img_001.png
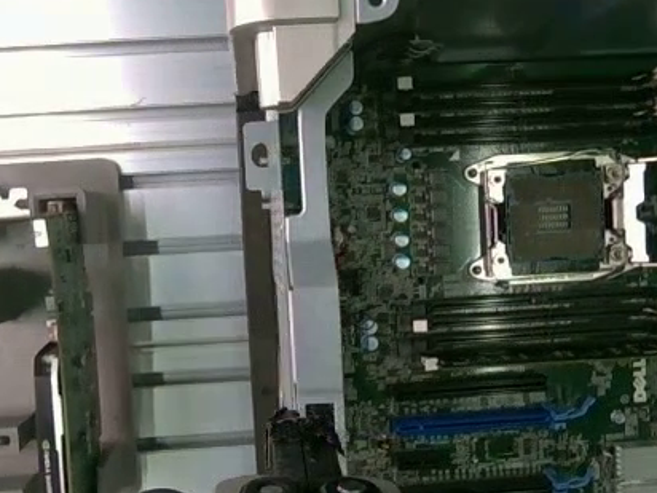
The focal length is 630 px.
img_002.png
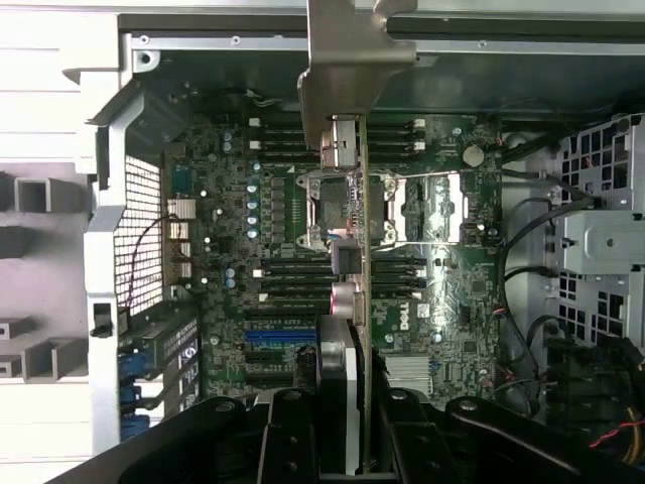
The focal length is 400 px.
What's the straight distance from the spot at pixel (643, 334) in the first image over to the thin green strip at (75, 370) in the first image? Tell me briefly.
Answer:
0.318 metres or so.
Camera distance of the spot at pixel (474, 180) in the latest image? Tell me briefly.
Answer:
Roughly 0.370 metres from the viewpoint.
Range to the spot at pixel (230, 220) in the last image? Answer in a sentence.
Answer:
Its depth is about 0.367 metres.
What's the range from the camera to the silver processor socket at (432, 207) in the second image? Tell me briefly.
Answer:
Estimated at 0.368 metres.
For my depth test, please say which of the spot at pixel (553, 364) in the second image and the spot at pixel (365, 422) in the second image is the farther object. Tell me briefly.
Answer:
Farther: the spot at pixel (553, 364) in the second image
